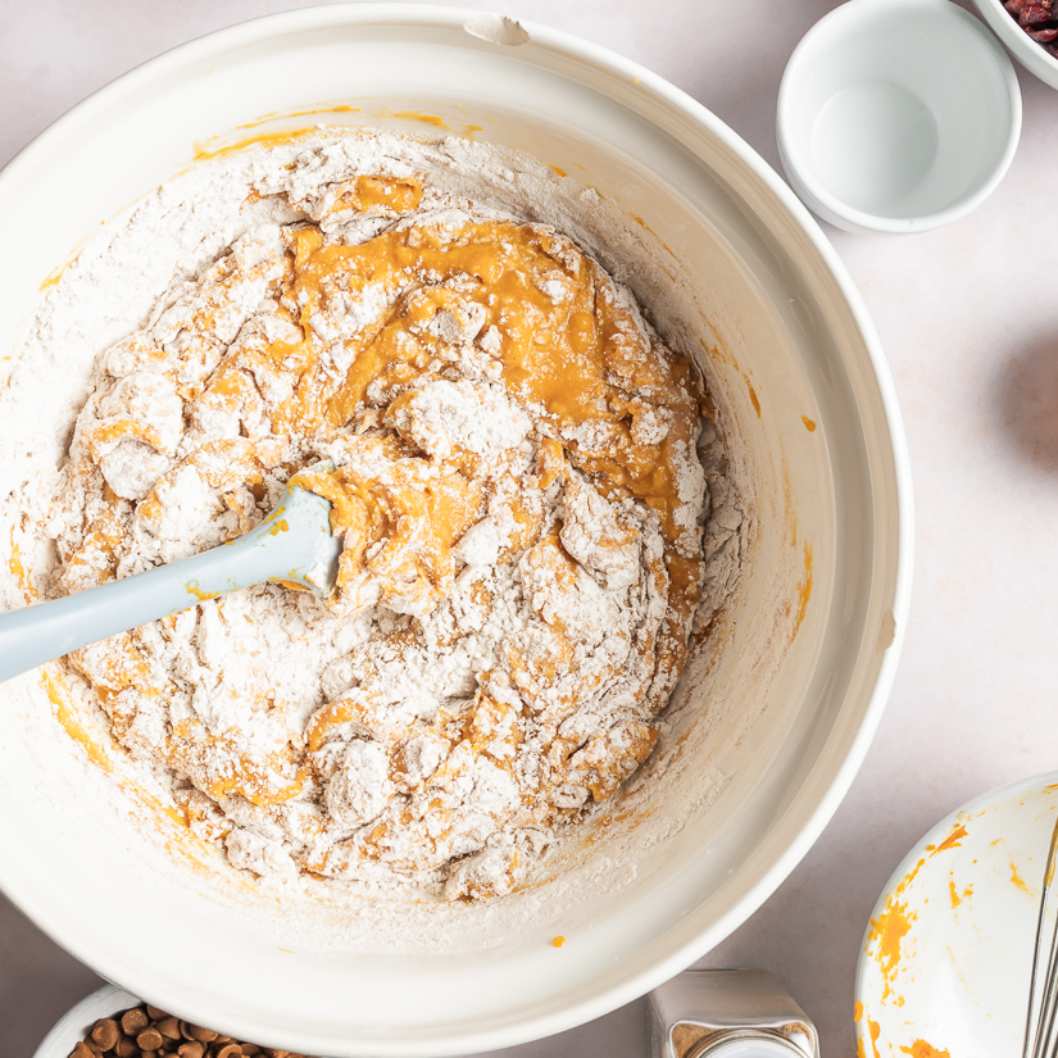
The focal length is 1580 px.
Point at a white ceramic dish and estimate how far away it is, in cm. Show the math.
Position in the image: (741, 684)
Edge pixels: (249, 1032), (605, 57)
Apparent span = sqrt((605 - 249)^2 + (1032 - 57)^2) = 1038 px
Real span: about 26.8 cm
Distance from the camera = focal length * real span / apparent span = 1580 * 26.8 / 1038 = 40.8 cm
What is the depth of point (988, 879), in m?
0.474
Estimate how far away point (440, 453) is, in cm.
41.8
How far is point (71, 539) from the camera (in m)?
0.428
